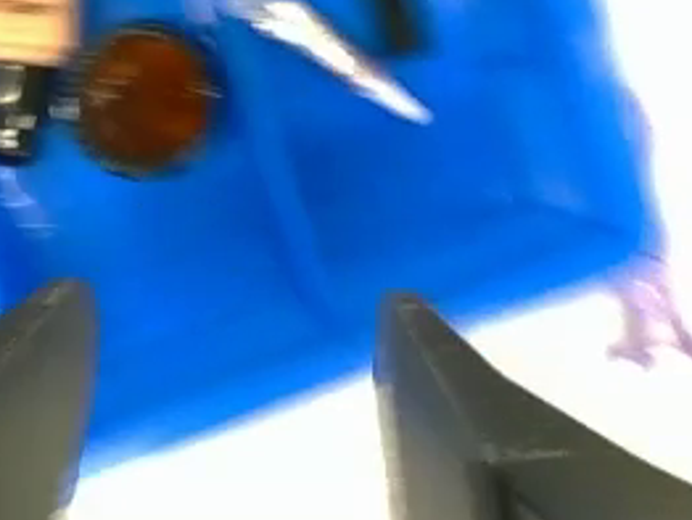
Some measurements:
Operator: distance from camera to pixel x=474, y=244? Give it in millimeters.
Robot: It's roughly 311 millimeters from the lens.
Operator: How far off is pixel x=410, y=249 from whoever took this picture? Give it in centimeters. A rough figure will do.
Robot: Maybe 33 centimeters.
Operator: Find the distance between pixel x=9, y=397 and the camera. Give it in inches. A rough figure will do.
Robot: About 5 inches.
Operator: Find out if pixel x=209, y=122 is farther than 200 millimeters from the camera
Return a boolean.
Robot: true
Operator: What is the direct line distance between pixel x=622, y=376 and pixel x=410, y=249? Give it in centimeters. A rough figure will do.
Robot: The distance is about 10 centimeters.
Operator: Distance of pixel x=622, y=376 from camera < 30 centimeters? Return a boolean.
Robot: false
